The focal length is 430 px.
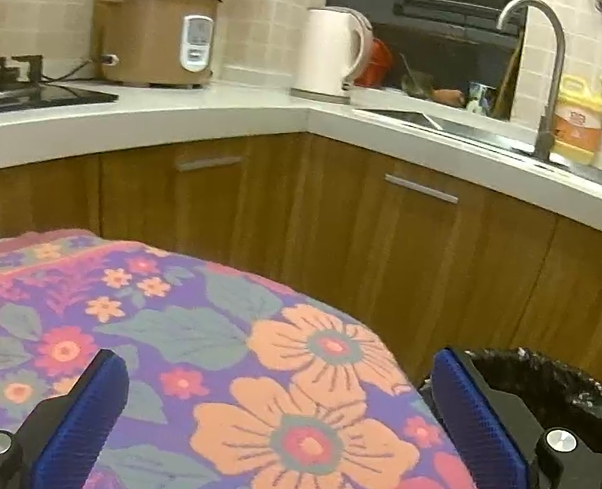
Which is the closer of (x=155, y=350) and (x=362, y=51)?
(x=155, y=350)

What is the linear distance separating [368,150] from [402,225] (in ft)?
0.502

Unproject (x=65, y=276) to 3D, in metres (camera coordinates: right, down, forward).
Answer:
(-0.202, 0.028, 0.332)

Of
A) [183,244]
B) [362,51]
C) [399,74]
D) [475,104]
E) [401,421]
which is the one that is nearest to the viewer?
[401,421]

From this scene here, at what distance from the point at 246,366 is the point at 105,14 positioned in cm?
90.2

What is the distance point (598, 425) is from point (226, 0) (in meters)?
1.452

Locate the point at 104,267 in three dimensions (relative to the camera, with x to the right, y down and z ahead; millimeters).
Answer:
(-174, 21, 356)

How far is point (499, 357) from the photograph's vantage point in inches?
16.78

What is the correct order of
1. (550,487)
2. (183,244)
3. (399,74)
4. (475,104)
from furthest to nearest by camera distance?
(399,74) > (475,104) > (183,244) > (550,487)

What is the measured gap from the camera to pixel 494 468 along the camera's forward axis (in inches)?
2.88

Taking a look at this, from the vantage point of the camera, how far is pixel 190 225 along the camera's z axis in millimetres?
708

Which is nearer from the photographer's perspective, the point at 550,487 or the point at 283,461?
the point at 550,487

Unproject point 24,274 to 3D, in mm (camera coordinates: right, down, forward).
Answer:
(-239, 27, 321)

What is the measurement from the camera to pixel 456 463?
8.74 inches

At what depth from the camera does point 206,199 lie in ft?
2.354

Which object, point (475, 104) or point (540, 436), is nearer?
point (540, 436)

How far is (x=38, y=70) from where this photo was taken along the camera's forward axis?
25.47 inches

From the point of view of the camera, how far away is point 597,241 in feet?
1.932

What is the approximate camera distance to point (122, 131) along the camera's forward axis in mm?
520

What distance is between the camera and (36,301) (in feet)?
0.967

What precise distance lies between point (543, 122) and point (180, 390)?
1032mm

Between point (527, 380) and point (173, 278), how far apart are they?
394mm

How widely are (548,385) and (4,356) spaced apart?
52.1 centimetres
